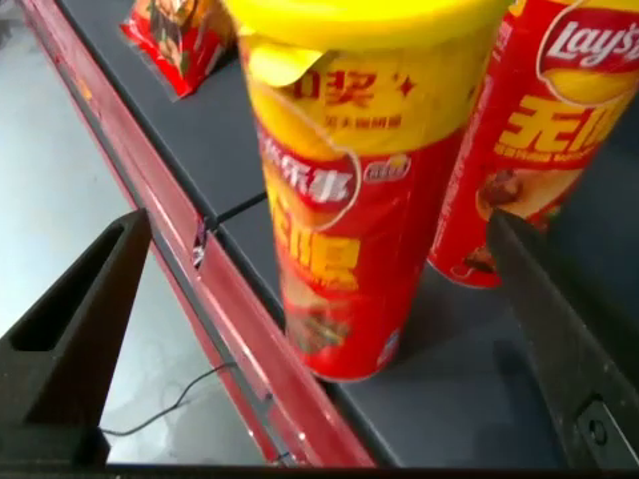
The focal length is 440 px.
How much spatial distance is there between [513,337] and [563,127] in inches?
5.01

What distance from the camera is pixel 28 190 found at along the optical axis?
1636mm

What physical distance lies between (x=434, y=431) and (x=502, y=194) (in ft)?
0.41

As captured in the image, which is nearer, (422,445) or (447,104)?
(447,104)

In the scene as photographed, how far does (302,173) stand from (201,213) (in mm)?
231

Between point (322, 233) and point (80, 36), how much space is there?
51.4 centimetres

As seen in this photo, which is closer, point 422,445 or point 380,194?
point 380,194

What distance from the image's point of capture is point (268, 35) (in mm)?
80

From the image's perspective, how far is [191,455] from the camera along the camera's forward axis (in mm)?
1091

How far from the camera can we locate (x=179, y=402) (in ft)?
3.84

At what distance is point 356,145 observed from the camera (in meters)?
0.11

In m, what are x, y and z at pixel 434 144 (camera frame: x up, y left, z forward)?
(0.024, -0.029, 0.114)

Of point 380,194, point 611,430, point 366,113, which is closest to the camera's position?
point 611,430

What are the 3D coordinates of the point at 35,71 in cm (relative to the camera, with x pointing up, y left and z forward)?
(86.2, 145.1, 210.5)

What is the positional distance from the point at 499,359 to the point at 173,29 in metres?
0.39

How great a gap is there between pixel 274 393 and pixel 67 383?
0.700 feet

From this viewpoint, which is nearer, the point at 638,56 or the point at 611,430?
the point at 611,430

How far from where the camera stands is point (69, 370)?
74mm

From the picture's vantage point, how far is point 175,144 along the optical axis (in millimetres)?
371

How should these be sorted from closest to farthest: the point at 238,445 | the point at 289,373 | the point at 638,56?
the point at 638,56 → the point at 289,373 → the point at 238,445

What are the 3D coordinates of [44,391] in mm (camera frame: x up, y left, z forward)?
(-24, 44, 66)

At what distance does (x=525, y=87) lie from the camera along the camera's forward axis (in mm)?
178

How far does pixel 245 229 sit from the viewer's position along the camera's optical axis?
312 mm
